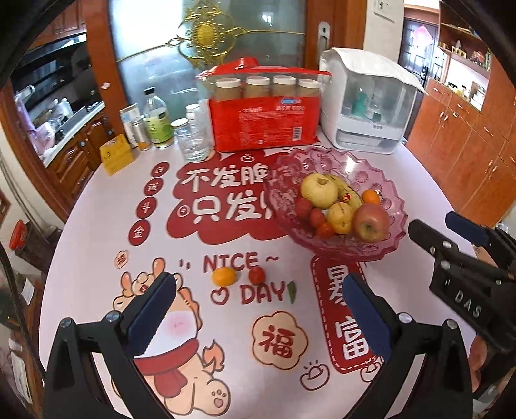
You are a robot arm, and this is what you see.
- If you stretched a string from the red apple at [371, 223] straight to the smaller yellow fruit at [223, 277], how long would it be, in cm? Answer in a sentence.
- The straight-line distance between the red apple at [371, 223] and the smaller yellow fruit at [223, 277] is 23.6 cm.
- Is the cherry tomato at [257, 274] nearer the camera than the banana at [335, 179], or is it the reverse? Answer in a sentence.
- Between the cherry tomato at [257, 274] and the banana at [335, 179], the lens is nearest to the cherry tomato.
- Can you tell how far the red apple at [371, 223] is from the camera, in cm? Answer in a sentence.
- The red apple at [371, 223] has a depth from the camera of 26.4 cm.
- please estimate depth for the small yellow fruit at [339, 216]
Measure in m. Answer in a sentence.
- In camera coordinates, the small yellow fruit at [339, 216] has a depth of 0.310 m.
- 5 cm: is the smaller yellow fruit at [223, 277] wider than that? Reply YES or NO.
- NO
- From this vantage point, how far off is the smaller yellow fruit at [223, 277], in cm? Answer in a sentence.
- The smaller yellow fruit at [223, 277] has a depth from the camera of 27.5 cm.
